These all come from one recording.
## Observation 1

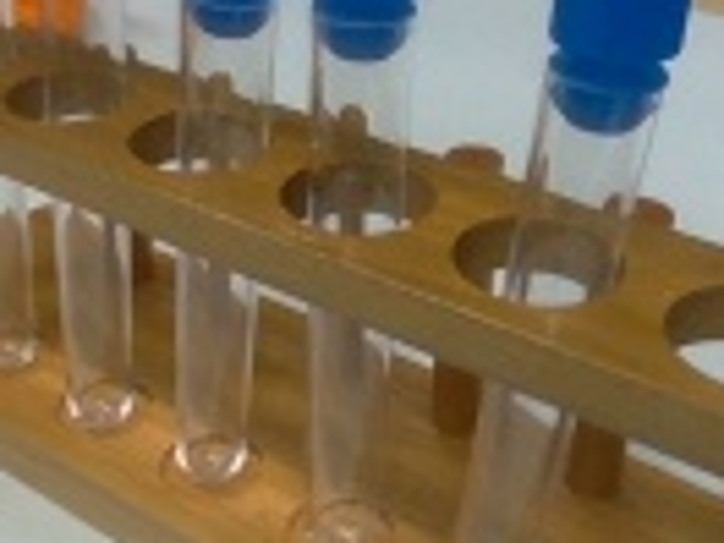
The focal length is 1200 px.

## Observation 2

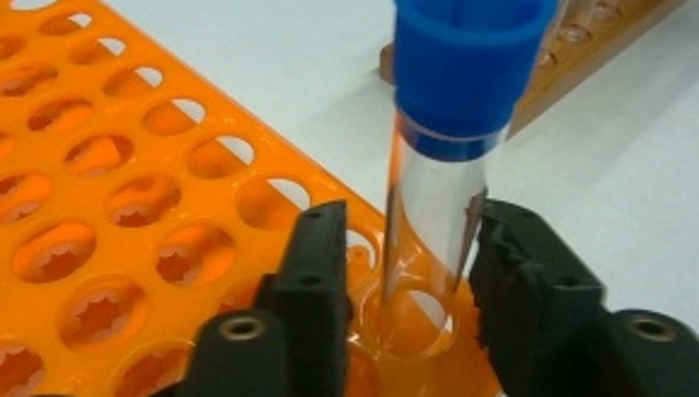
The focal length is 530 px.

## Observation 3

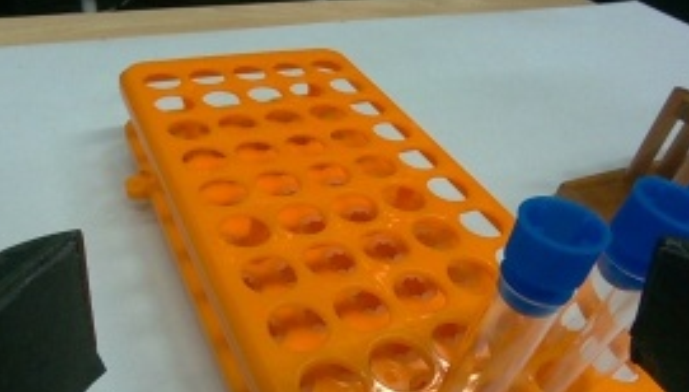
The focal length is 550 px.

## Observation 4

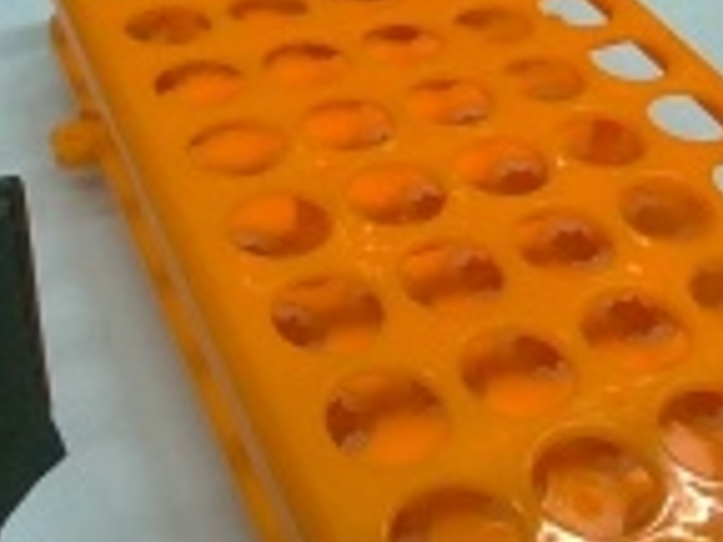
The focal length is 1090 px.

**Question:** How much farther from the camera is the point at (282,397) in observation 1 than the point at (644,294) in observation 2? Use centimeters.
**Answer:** 7 centimeters.

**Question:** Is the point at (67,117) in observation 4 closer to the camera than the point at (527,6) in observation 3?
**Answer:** Yes.

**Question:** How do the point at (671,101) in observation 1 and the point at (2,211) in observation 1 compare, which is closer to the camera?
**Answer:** The point at (2,211) in observation 1.

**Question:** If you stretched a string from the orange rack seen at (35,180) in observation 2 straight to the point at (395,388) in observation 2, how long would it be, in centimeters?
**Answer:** 11 centimeters.

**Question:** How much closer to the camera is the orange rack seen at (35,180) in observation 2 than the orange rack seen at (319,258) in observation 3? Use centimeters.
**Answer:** 6 centimeters.

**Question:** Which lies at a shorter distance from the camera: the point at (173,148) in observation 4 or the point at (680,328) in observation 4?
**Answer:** The point at (680,328) in observation 4.

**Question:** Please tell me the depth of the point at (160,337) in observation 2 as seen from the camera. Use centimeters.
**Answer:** 10 centimeters.

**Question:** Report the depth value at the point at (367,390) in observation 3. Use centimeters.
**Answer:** 15 centimeters.

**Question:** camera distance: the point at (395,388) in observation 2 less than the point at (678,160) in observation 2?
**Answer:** Yes.

